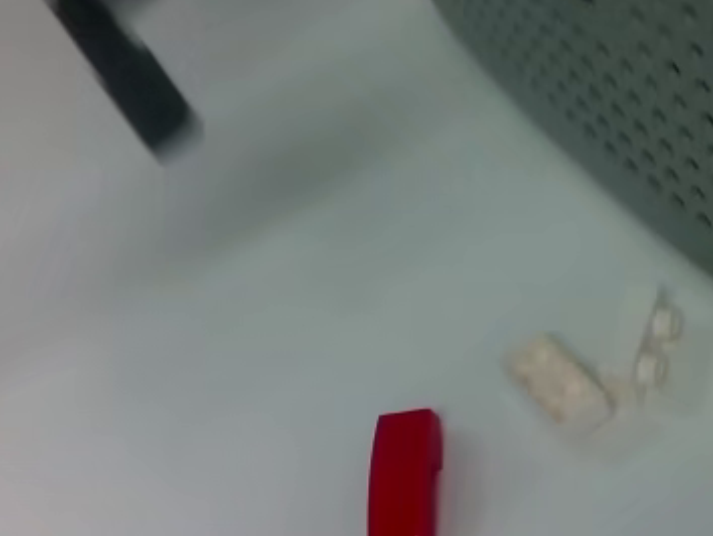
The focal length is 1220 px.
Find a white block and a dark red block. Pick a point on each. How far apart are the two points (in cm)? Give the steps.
White block: at (558, 381), depth ≈ 33.3 cm
Dark red block: at (405, 494), depth ≈ 31.5 cm
Difference across the image ≈ 4.9 cm
Depth difference = 33.3 − 31.5 = 1.8 cm
Straight-line distance = √(difference across the image² + depth difference²) = √(4.9² + 1.8²) = 5.2 cm
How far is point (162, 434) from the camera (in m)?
0.375
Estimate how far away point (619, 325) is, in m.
0.343
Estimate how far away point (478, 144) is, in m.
0.415
